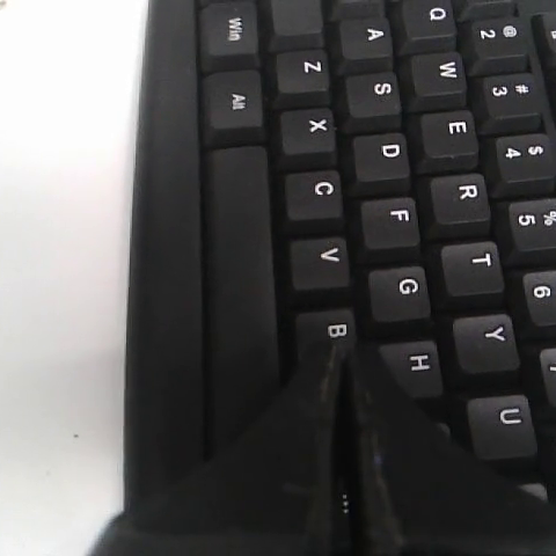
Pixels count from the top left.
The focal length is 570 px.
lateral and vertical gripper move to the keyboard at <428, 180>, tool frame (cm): right: 2.3 and up: 3.9
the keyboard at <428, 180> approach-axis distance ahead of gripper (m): 0.047
